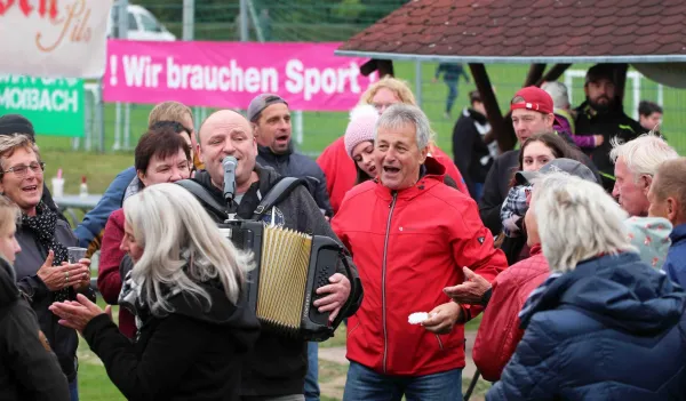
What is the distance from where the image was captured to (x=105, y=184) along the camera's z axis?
29.0 meters

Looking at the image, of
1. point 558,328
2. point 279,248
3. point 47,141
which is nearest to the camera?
point 558,328

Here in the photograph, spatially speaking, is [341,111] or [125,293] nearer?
[125,293]

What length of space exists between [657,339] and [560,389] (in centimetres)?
40

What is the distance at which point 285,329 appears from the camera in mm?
7610

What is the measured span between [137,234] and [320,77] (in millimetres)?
16496

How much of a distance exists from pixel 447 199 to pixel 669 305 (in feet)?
9.34

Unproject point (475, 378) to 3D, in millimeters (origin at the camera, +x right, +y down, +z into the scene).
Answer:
(849, 1147, 11927)

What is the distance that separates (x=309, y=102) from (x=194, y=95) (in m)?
2.45

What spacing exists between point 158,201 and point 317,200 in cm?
509

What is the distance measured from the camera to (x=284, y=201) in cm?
806

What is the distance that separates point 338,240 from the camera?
328 inches

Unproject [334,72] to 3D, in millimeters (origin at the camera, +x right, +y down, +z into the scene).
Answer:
(-106, -1581, 22897)

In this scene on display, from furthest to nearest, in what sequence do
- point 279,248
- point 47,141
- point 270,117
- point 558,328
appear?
point 47,141
point 270,117
point 279,248
point 558,328

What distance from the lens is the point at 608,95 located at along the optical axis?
47.1ft

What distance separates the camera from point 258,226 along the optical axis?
7449mm

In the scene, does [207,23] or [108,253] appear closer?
[108,253]

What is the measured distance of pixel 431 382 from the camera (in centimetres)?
888

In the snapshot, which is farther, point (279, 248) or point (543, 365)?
point (279, 248)

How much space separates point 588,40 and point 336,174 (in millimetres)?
2548

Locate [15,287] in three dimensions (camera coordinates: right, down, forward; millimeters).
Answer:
(-1181, 313, 6684)

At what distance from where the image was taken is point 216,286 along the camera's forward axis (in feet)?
22.2

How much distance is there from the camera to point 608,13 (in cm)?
1442
